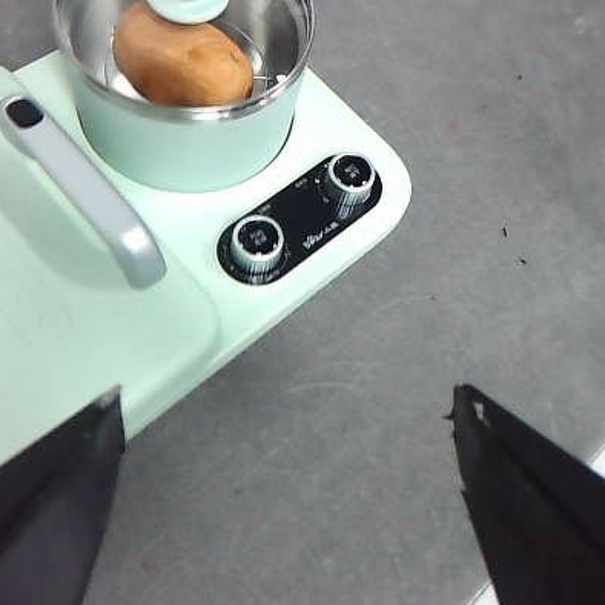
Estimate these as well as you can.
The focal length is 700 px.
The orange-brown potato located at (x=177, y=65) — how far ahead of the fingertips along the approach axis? Approximately 32.7 centimetres.
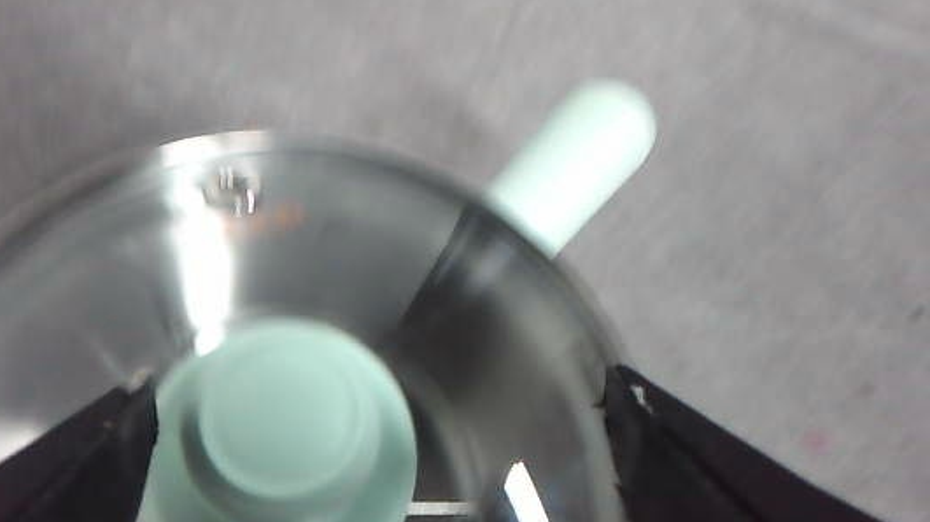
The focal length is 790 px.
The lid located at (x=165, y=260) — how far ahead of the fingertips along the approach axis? Approximately 6.9 centimetres.
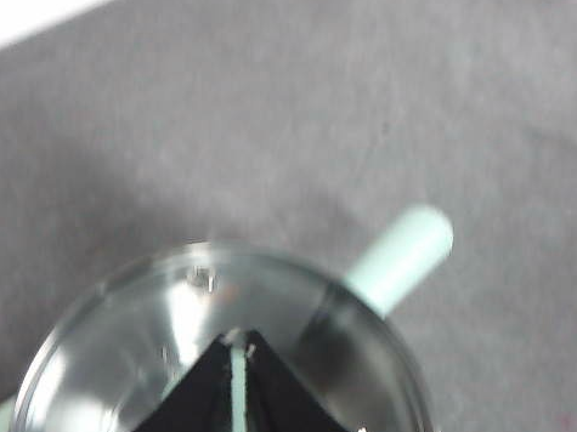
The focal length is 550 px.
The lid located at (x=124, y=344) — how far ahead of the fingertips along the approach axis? Approximately 9.8 centimetres.
